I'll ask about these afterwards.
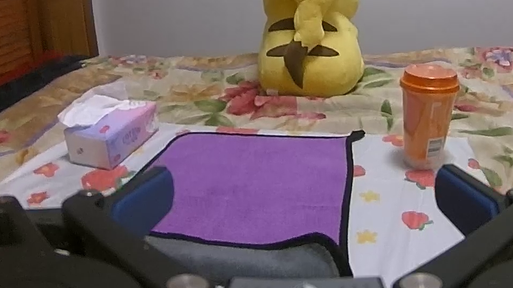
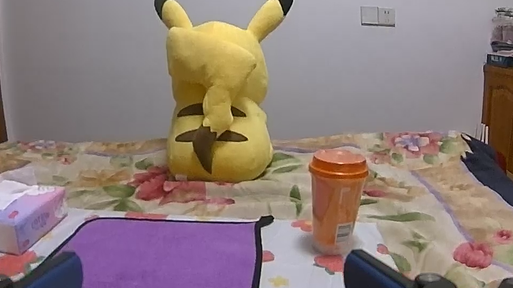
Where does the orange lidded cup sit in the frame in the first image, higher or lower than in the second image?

higher

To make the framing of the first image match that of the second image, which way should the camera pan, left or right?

right

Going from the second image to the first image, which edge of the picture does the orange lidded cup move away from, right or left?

left

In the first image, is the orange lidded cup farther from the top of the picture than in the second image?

no

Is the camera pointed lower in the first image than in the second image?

yes

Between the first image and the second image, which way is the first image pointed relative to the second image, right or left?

left

